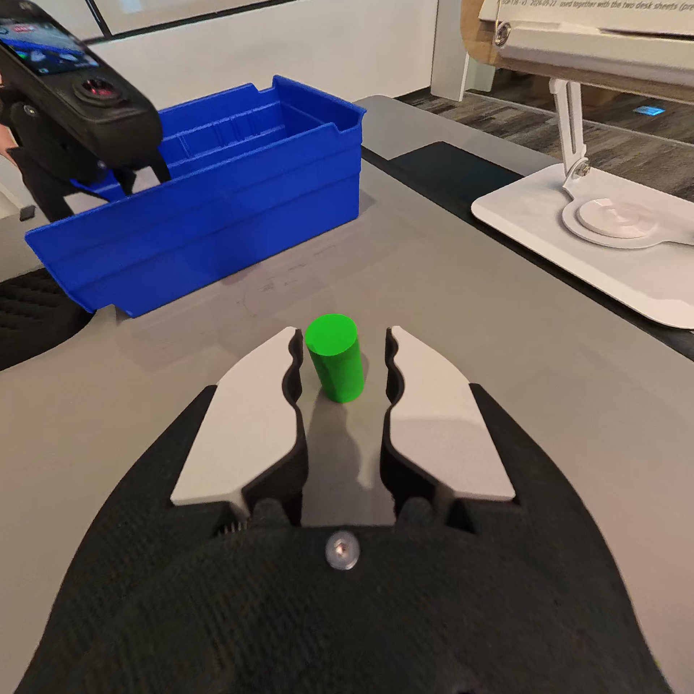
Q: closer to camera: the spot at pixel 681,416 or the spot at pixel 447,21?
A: spot at pixel 681,416
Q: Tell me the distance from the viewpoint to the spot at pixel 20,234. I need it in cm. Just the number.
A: 42.2
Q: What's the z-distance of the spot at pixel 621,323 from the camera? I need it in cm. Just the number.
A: 21.9
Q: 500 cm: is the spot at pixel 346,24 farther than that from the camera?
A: No.
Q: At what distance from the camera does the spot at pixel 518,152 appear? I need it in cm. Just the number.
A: 39.3
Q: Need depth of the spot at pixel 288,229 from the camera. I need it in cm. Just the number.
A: 30.6
